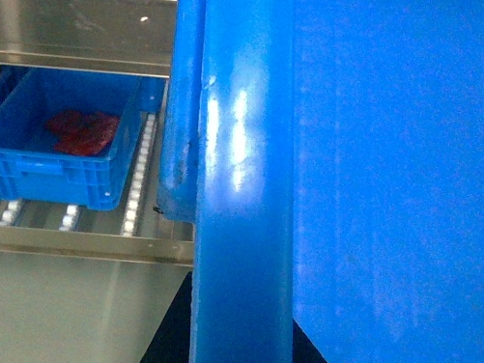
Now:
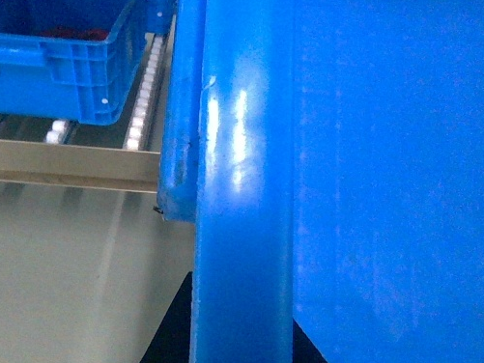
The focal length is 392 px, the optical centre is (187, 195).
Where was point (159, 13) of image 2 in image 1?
[152, 97]
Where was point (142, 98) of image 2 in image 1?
[136, 181]
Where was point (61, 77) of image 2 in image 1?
[74, 180]
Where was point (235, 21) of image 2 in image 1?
moved
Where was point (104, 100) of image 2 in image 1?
[107, 194]
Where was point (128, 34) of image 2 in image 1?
[125, 137]
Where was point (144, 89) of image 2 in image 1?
[138, 171]
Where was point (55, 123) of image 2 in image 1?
[69, 207]
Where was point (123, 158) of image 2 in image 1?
[120, 241]
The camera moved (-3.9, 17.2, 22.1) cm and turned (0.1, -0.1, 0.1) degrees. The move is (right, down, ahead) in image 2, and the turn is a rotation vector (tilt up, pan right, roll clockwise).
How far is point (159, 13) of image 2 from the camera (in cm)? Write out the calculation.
Match in image 1: (152, 97)
Lens distortion: small
Without the rotation = (152, 97) rotated by (-0.1, 0.1, -0.1) degrees = (153, 98)
Disparity in y = 98 − 13 = 85 px
Pixels from centre = 98 − 195 = -97 px
Depth = (focal length × move down − pixels from centre × move ahead) / disparity = (392 × 17.2 − (-97) × 22.1) / 85 = (6742.4 − (-2143.7)) / 85 = 8886.1 / 85 = 104.5 cm
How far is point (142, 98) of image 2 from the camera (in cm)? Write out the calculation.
Match in image 1: (136, 181)
Lens distortion: small
Without the rotation = (136, 181) rotated by (-0.1, 0.1, -0.1) degrees = (137, 182)
Disparity in y = 182 − 98 = 84 px
Pixels from centre = 182 − 195 = -13 px
Depth = (focal length × move down − pixels from centre × move ahead) / disparity = (392 × 17.2 − (-13) × 22.1) / 84 = (6742.4 − (-287.3)) / 84 = 7029.7 / 84 = 83.7 cm
